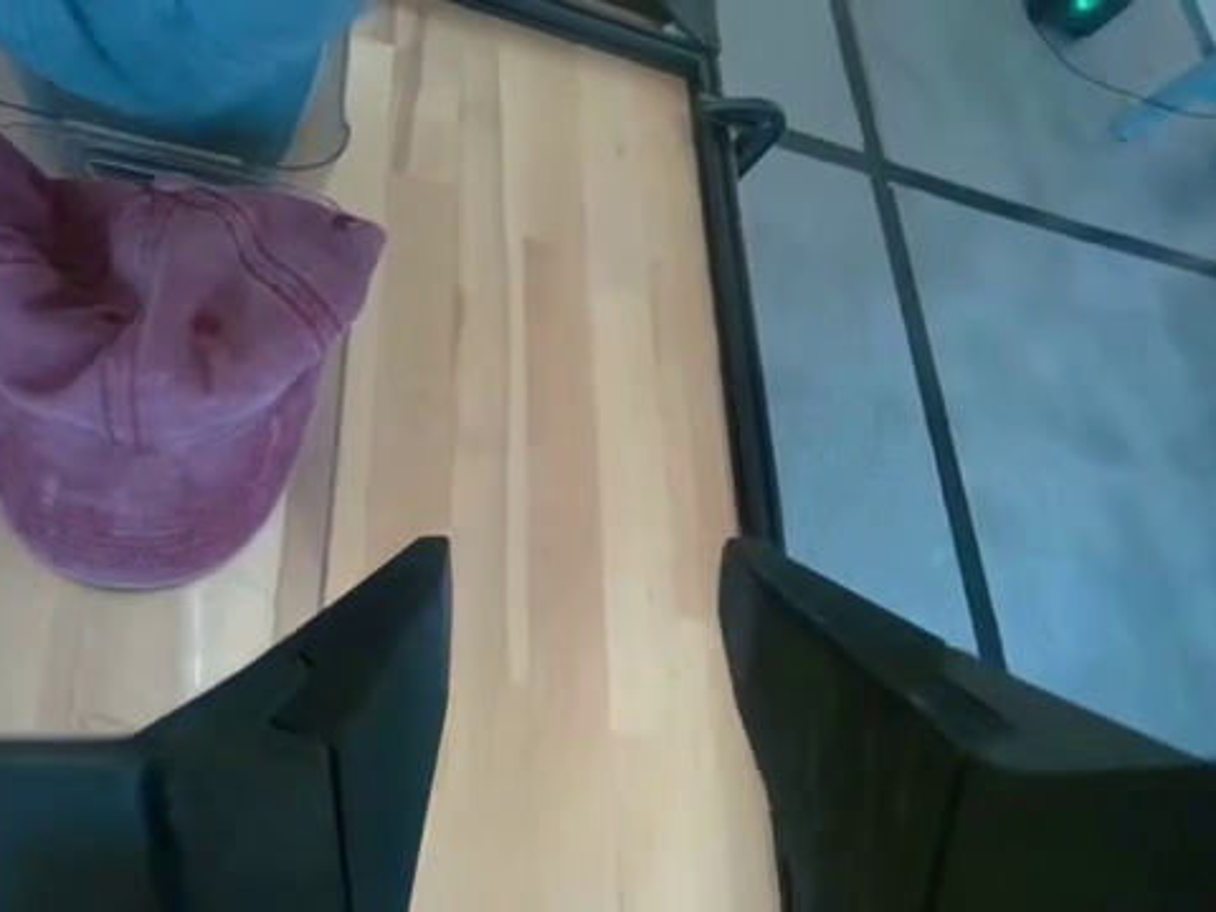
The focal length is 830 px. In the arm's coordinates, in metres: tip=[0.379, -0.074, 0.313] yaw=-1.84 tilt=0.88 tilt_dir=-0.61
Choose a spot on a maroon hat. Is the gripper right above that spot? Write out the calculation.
Maroon hat: at (153, 305)
Going straight down, the gripper lands at: (255, 772)
Gap right in the image ≈ -0.072 m
Gap up in the image ≈ 0.141 m
Image right, in the arm's axes = (cos(yaw), sin(yaw)) = (cos(-1.84), sin(-1.84)) = (-0.266, -0.964)
Image up, in the arm's axes = (-sin(yaw), cos(yaw)) = (0.964, -0.266)
Move = gap right × image right + gap up × image up = -0.072 × (-0.266, -0.964) + 0.141 × (0.964, -0.266) = (0.155, 0.032) m
Target = tip + move = (0.379, -0.074) + (0.155, 0.032) = (0.534, -0.042) m
Length of the move = √(0.155² + 0.032²) = 0.158 m
Lined up (within 0.02 m)? 0.158 ≥ 0.02, so no
